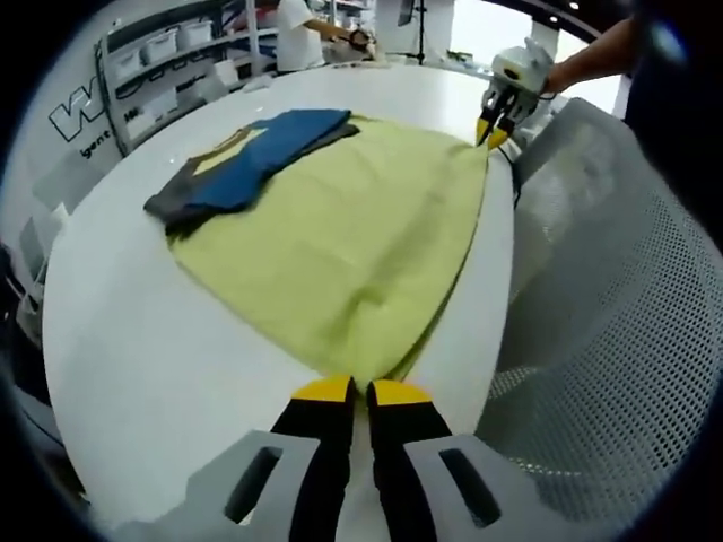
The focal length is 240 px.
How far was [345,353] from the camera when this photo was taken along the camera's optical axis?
13.3cm

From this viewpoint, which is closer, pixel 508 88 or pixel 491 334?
pixel 491 334

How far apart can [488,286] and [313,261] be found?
0.132 meters

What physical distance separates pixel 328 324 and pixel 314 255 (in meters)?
0.056

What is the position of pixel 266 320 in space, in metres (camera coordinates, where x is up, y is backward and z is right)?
(-0.032, -0.144, -0.065)

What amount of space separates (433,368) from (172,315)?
19.6 cm

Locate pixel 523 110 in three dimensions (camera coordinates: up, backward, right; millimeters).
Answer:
(234, -234, 229)

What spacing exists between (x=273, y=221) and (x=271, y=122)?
0.996 feet

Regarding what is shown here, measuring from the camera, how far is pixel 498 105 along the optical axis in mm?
256

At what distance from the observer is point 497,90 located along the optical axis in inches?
9.55

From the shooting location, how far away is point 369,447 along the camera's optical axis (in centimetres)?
10.3

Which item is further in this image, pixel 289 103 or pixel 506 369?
pixel 289 103

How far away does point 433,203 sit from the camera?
213mm

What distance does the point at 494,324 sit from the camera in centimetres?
14.6

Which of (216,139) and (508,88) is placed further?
(216,139)

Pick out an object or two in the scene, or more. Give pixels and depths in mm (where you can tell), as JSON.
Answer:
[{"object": "yellow-green garment", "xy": [349, 237], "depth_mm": 186}, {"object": "grey mesh chair", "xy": [616, 326]}, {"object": "white table", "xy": [148, 350]}, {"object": "person", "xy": [299, 33]}]

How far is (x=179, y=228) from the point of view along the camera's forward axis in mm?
196

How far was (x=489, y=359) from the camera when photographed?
0.132m
